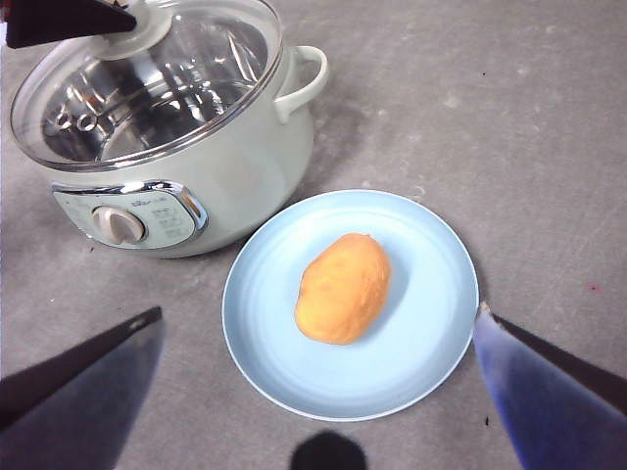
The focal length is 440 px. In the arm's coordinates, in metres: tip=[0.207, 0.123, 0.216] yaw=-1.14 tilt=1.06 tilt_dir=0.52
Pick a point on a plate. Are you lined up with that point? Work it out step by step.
Plate: pixel (366, 379)
Going straight down, the gripper lands at: (364, 467)
Gap right in the image ~ 0.005 m
Gap up in the image ~ 0.056 m
Image right, in the arm's axes = (cos(yaw), sin(yaw)) = (cos(-1.14), sin(-1.14)) = (0.418, -0.909)
Image up, in the arm's axes = (-sin(yaw), cos(yaw)) = (0.909, 0.418)
Move = gap right * image right + gap up * image up = 0.005 * (0.418, -0.909) + 0.056 * (0.909, 0.418) = (0.053, 0.019) m
Goal = tip + move = (0.207, 0.123) + (0.053, 0.019) = (0.260, 0.142) m
Distance to move = sqrt(0.053**2 + 0.019**2) = 0.056 m
Lined up (within 0.02 m)? 0.056 >= 0.02, so no
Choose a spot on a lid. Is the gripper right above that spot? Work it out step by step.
Lid: pixel (112, 102)
Going straight down, the gripper lands at: (364, 467)
Gap right in the image ~ -0.239 m
Gap up in the image ~ 0.329 m
Image right, in the arm's axes = (cos(yaw), sin(yaw)) = (cos(-1.14), sin(-1.14)) = (0.418, -0.909)
Image up, in the arm's axes = (-sin(yaw), cos(yaw)) = (0.909, 0.418)
Move = gap right * image right + gap up * image up = -0.239 * (0.418, -0.909) + 0.329 * (0.909, 0.418) = (0.199, 0.355) m
Goal = tip + move = (0.207, 0.123) + (0.199, 0.355) = (0.406, 0.478) m
Distance to move = sqrt(0.199**2 + 0.355**2) = 0.407 m
Lined up (within 0.02 m)? 0.407 >= 0.02, so no
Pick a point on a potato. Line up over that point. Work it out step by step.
Potato: pixel (345, 283)
Going straight down, the gripper lands at: (364, 467)
Gap right in the image ~ -0.004 m
Gap up in the image ~ 0.104 m
Image right, in the arm's axes = (cos(yaw), sin(yaw)) = (cos(-1.14), sin(-1.14)) = (0.418, -0.909)
Image up, in the arm's axes = (-sin(yaw), cos(yaw)) = (0.909, 0.418)
Move = gap right * image right + gap up * image up = -0.004 * (0.418, -0.909) + 0.104 * (0.909, 0.418) = (0.093, 0.047) m
Goal = tip + move = (0.207, 0.123) + (0.093, 0.047) = (0.300, 0.170) m
Distance to move = sqrt(0.093**2 + 0.047**2) = 0.104 m
Lined up already (within 0.02 m)? 0.104 >= 0.02, so no
